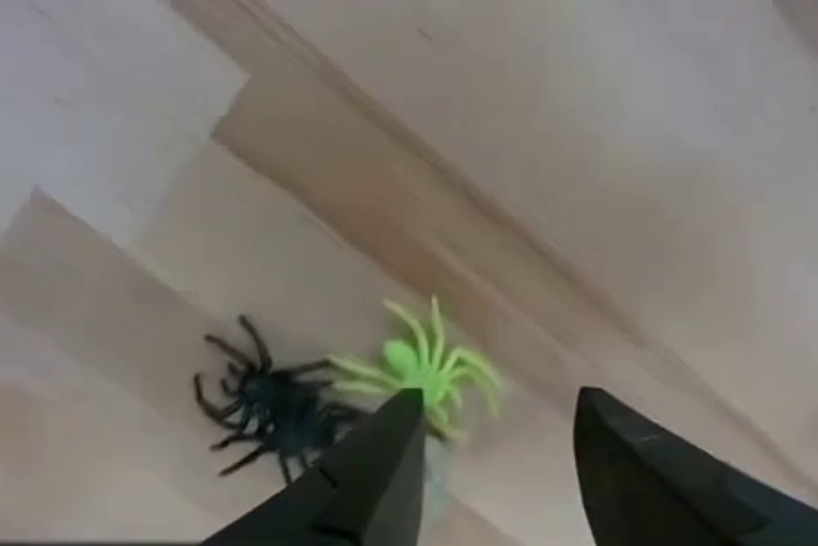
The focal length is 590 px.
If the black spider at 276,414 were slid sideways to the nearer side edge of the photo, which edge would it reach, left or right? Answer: Left.
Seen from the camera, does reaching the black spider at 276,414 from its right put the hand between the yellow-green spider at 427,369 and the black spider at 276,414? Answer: Yes.
